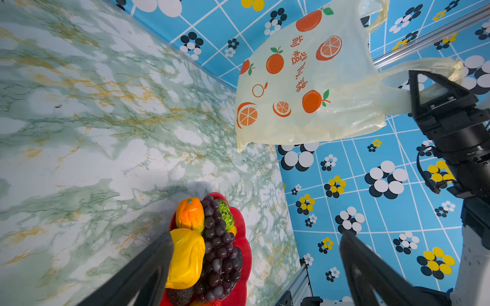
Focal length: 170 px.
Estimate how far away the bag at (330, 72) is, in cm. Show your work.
True size ≈ 23.0 cm
Opposite edges: (299, 19), (365, 133)
Size in pixels = √((365 - 299)² + (133 - 19)²) = 132 px
Distance from the camera = focal length · true size / size in pixels = 170 · 23.0 / 132 = 29.6 cm
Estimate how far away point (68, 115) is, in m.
0.261
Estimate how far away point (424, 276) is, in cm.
59.3
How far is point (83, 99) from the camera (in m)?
0.283
